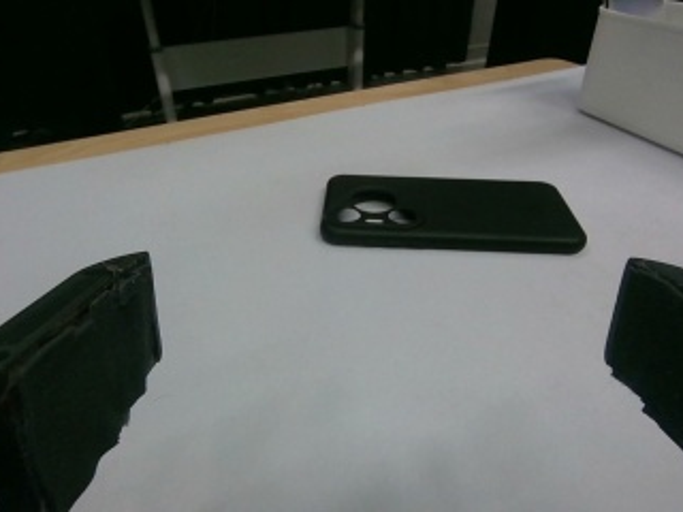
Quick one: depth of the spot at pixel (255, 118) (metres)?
0.50 m
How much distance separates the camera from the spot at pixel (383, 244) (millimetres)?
286 mm
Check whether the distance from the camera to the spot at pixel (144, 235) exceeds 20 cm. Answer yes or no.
yes
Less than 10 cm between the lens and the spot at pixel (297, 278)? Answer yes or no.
no
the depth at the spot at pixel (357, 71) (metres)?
1.88 m
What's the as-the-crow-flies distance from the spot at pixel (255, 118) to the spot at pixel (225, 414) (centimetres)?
38 cm
